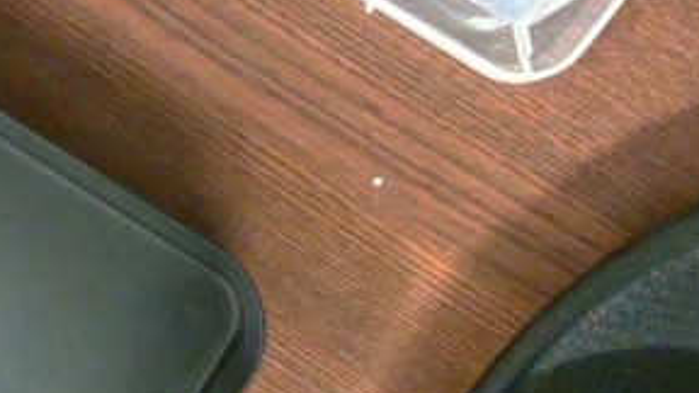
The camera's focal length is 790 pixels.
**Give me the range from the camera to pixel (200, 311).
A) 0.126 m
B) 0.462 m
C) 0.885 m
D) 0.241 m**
D

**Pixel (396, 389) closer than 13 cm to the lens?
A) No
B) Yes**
A

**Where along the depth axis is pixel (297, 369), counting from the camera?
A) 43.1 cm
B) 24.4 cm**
B

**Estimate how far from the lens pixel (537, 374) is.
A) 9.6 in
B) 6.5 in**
A

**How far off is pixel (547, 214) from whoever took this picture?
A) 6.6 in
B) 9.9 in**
B

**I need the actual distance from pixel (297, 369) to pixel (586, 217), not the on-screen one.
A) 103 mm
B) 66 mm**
A

